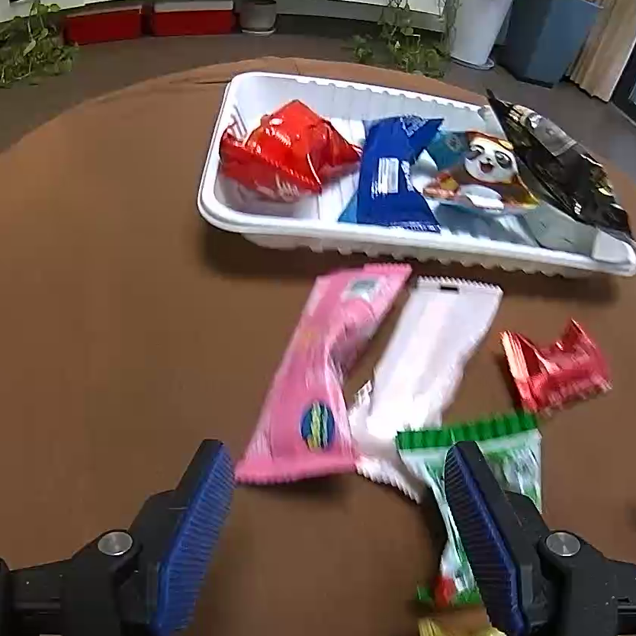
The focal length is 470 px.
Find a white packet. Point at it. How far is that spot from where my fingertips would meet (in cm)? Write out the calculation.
Where the fingertips would meet: at (335, 456), depth ≈ 13.1 cm
White packet: at (443, 326), depth ≈ 23.2 cm
Forward = object depth - fingertip depth = 23.2 - 13.1 = 10.1 cm
Right of the fingertips ≈ 5.4 cm
Down from the fingertips ≈ -3.9 cm
Total distance = sqrt(forward^2 + right^2 + down^2) = sqrt(10.1^2 + 5.4^2 + (-3.9)^2) = 12.1 cm
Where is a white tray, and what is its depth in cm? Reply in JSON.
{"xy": [307, 223], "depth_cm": 23.7}
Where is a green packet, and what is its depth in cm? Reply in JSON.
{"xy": [511, 443], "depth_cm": 18.9}
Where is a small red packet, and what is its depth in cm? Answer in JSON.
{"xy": [557, 374], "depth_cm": 22.8}
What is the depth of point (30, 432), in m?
0.17
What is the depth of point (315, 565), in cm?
16.7
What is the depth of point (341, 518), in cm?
18.1
